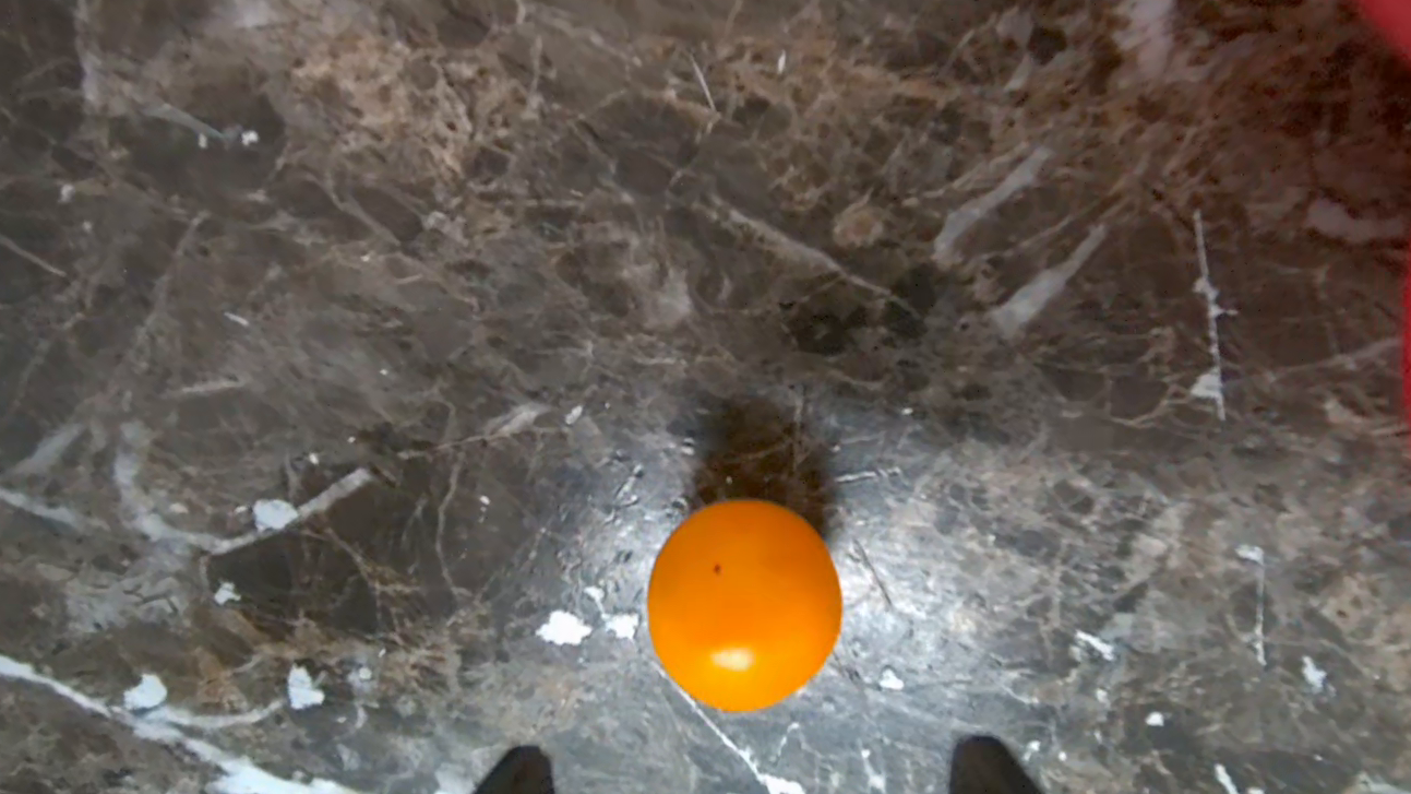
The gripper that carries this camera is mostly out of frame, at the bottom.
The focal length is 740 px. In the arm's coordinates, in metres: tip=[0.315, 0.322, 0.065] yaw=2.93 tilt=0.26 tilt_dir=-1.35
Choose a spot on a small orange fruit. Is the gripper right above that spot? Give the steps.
Small orange fruit: at (745, 593)
Going straight down, the gripper lands at: (773, 671)
Offset right in the picture ≈ -0.004 m
Offset up in the picture ≈ 0.011 m
Picture right, in the arm's axes = (cos(yaw), sin(yaw)) = (cos(2.93), sin(2.93)) = (-0.978, 0.210)
Picture up, in the arm's axes = (-sin(yaw), cos(yaw)) = (-0.210, -0.978)
Move = offset right · picture right + offset up · picture up = -0.004 · (-0.978, 0.210) + 0.011 · (-0.210, -0.978) = (0.002, -0.012) m
Target = tip + move = (0.315, 0.322) + (0.002, -0.012) = (0.317, 0.310) m
Length of the move = √(0.002² + (-0.012)²) = 0.012 m
Lined up (within 0.02 m)? 0.012 < 0.02, so yes
